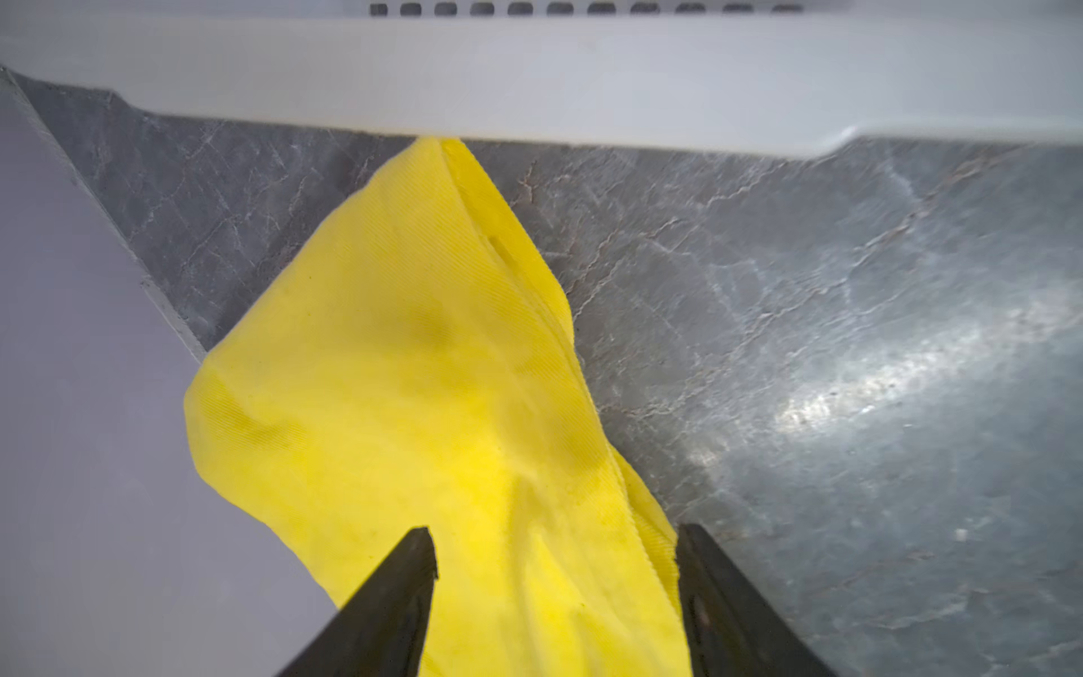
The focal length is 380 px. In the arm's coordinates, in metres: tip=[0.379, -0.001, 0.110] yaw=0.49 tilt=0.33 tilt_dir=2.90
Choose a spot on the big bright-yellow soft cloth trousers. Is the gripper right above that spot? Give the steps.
Big bright-yellow soft cloth trousers: pixel (389, 405)
Going straight down, the gripper lands at: (574, 452)
Offset right in the image ≈ -0.085 m
Offset up in the image ≈ 0.002 m
Image right, in the arm's axes = (cos(yaw), sin(yaw)) = (cos(0.49), sin(0.49)) = (0.882, 0.471)
Image up, in the arm's axes = (-sin(yaw), cos(yaw)) = (-0.471, 0.882)
Move = offset right · image right + offset up · image up = -0.085 · (0.882, 0.471) + 0.002 · (-0.471, 0.882) = (-0.076, -0.038) m
Target = tip + move = (0.379, -0.001) + (-0.076, -0.038) = (0.303, -0.039) m
Distance to move = √((-0.076)² + (-0.038)²) = 0.085 m
Lined up (within 0.02 m)? 0.085 ≥ 0.02, so no
